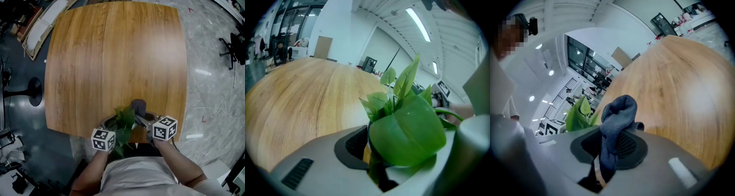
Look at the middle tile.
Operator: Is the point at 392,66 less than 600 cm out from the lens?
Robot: yes
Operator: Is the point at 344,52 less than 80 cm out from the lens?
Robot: no
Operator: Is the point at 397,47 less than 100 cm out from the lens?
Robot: no
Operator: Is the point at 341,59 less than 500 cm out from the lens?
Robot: yes
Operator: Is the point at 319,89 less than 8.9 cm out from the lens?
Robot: no
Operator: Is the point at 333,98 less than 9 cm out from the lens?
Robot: no
